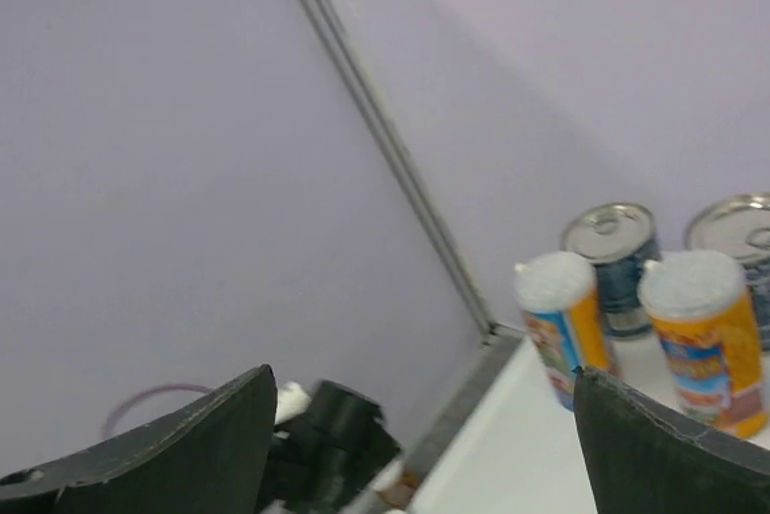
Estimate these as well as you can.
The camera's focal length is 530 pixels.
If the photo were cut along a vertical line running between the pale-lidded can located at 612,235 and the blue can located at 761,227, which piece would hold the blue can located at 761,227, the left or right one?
right
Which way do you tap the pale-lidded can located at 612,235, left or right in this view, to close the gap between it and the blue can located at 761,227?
right
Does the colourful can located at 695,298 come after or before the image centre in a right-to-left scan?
before
